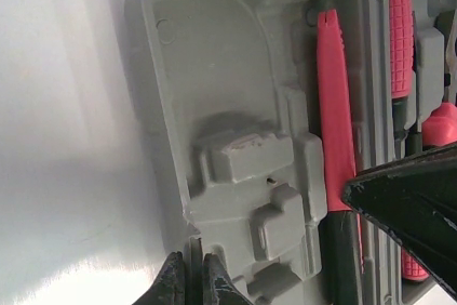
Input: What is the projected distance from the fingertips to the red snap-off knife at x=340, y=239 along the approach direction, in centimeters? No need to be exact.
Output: Roughly 5 cm
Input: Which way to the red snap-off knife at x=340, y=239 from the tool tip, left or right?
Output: Right
